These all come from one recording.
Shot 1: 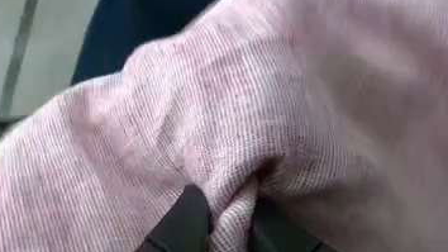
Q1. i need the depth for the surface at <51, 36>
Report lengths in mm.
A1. 1651 mm

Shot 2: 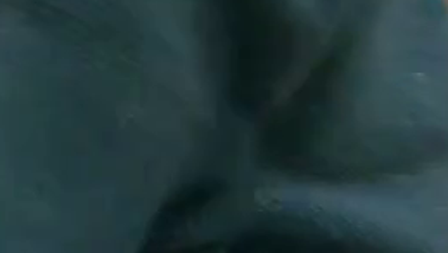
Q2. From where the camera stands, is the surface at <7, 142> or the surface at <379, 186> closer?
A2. the surface at <7, 142>

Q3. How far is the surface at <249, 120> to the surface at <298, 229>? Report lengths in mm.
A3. 21 mm

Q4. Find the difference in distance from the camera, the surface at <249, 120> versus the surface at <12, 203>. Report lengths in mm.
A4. 23 mm

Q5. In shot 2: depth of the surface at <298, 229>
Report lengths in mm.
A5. 97 mm

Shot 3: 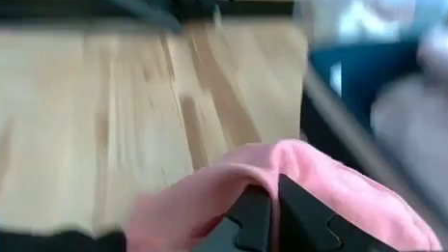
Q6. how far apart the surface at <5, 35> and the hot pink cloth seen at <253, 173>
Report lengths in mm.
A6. 557 mm

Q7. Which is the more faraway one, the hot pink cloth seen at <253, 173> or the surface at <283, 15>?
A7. the surface at <283, 15>

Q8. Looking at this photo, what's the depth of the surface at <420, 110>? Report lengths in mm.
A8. 284 mm

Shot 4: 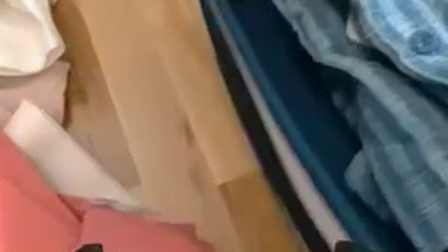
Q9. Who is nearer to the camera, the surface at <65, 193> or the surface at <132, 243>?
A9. the surface at <132, 243>

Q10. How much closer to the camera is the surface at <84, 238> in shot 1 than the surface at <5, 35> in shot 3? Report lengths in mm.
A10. 407 mm

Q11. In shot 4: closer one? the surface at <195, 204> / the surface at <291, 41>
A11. the surface at <195, 204>

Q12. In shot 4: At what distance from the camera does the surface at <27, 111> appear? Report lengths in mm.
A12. 327 mm

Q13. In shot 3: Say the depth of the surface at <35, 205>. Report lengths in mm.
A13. 298 mm

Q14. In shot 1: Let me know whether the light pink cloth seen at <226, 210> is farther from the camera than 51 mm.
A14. yep

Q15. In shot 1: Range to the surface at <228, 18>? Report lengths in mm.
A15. 117 mm

